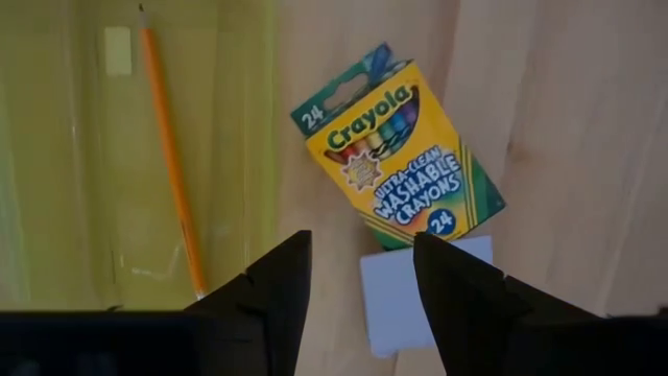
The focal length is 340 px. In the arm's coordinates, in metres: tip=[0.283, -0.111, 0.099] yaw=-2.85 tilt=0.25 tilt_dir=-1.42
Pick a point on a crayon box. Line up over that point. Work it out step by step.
Crayon box: at (386, 145)
Spot straight below the gripper: (347, 204)
Error right in the image ≈ 0.020 m
Error up in the image ≈ 0.036 m
Image right, in the arm's axes = (cos(yaw), sin(yaw)) = (cos(-2.85), sin(-2.85)) = (-0.958, -0.287)
Image up, in the arm's axes = (-sin(yaw), cos(yaw)) = (0.287, -0.958)
Move = error right * image right + error up * image up = 0.020 * (-0.958, -0.287) + 0.036 * (0.287, -0.958) = (-0.009, -0.040) m
Target = tip + move = (0.283, -0.111) + (-0.009, -0.040) = (0.274, -0.151) m
Distance to move = sqrt((-0.009)^2 + (-0.040)^2) = 0.041 m
Lined up to begin with (within 0.02 m)? 0.041 >= 0.02, so no
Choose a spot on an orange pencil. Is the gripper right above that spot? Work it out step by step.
Orange pencil: at (161, 104)
Spot straight below the gripper: (347, 204)
Error right in the image ≈ -0.109 m
Error up in the image ≈ 0.060 m
Image right, in the arm's axes = (cos(yaw), sin(yaw)) = (cos(-2.85), sin(-2.85)) = (-0.958, -0.287)
Image up, in the arm's axes = (-sin(yaw), cos(yaw)) = (0.287, -0.958)
Move = error right * image right + error up * image up = -0.109 * (-0.958, -0.287) + 0.060 * (0.287, -0.958) = (0.122, -0.026) m
Target = tip + move = (0.283, -0.111) + (0.122, -0.026) = (0.405, -0.137) m
Distance to move = sqrt(0.122^2 + (-0.026)^2) = 0.125 m
Lined up (within 0.02 m)? 0.125 >= 0.02, so no
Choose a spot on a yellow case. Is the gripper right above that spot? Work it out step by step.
Yellow case: at (94, 255)
Spot straight below the gripper: (347, 204)
Error right in the image ≈ -0.161 m
Error up in the image ≈ -0.032 m
Image right, in the arm's axes = (cos(yaw), sin(yaw)) = (cos(-2.85), sin(-2.85)) = (-0.958, -0.287)
Image up, in the arm's axes = (-sin(yaw), cos(yaw)) = (0.287, -0.958)
Move = error right * image right + error up * image up = -0.161 * (-0.958, -0.287) + (-0.032) * (0.287, -0.958) = (0.145, 0.077) m
Target = tip + move = (0.283, -0.111) + (0.145, 0.077) = (0.428, -0.034) m
Distance to move = sqrt(0.145^2 + 0.077^2) = 0.164 m
Lined up (within 0.02 m)? 0.164 >= 0.02, so no
